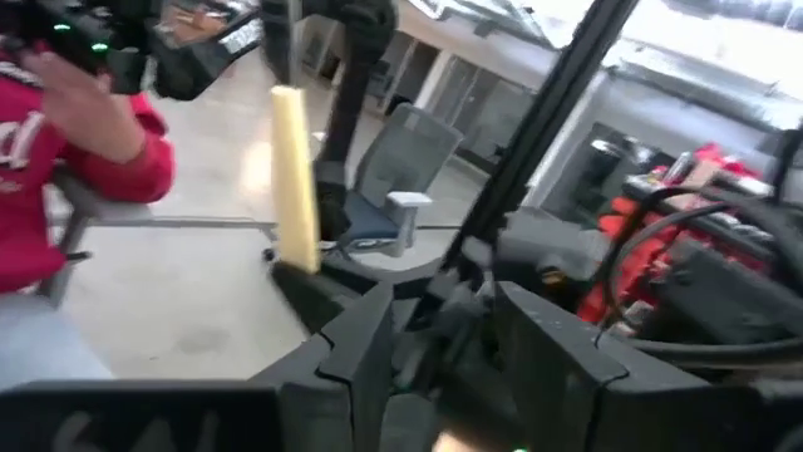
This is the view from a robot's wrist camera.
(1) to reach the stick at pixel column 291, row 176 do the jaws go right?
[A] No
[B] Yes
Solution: A
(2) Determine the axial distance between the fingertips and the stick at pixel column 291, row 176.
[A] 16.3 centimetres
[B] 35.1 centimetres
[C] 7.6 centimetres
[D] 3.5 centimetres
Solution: C
